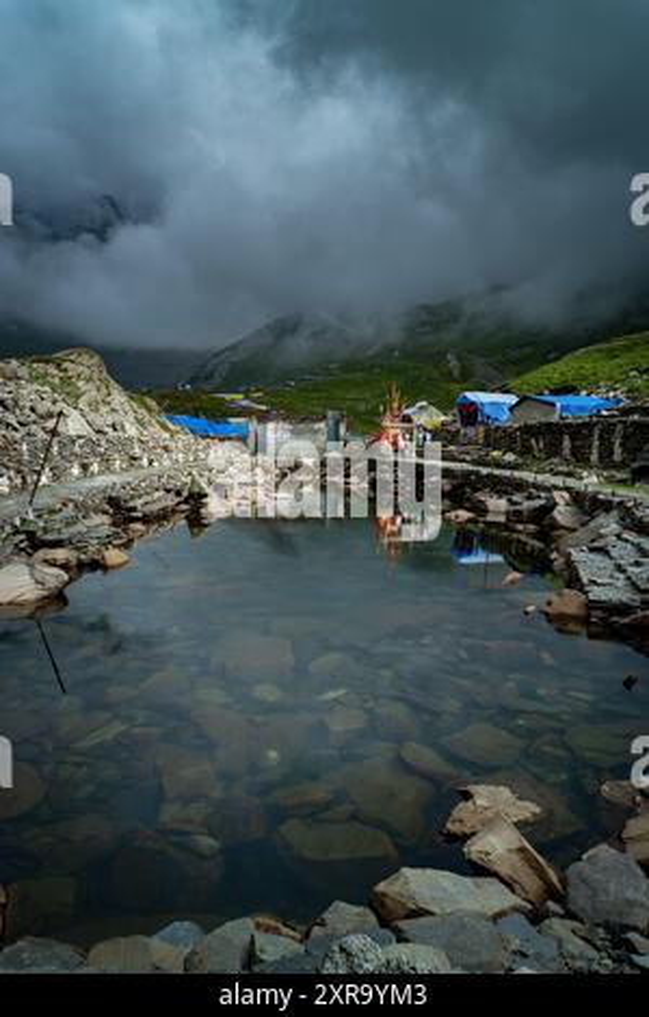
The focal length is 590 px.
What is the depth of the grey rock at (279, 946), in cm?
415.2
